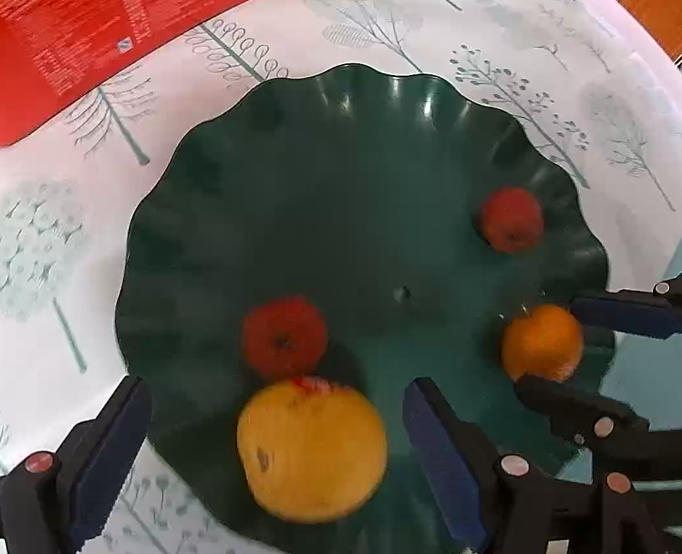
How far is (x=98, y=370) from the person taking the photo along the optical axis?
16.0 cm

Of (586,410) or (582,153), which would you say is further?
(582,153)

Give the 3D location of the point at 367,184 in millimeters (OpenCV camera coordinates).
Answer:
(14, -46, 194)

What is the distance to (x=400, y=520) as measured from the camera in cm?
15.1

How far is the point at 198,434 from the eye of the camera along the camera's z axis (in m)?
0.142

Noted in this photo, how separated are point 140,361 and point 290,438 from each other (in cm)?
7.1

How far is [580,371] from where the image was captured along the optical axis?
6.85 inches

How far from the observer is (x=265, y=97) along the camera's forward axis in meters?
0.180

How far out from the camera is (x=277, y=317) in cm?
14.8

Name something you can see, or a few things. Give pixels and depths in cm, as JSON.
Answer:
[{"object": "large yellow citrus", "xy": [312, 453], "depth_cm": 11.8}, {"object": "red fruit", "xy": [285, 337], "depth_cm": 14.7}]

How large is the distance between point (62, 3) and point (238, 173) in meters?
0.133

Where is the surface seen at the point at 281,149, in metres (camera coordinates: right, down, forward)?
(-0.028, -0.063, 0.186)

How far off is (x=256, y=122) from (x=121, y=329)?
0.115 m

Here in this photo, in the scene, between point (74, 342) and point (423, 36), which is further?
point (423, 36)

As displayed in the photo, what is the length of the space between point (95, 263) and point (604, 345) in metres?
0.266

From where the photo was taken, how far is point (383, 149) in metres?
0.198

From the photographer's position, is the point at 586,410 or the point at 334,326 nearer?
the point at 586,410

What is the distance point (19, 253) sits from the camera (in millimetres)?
167
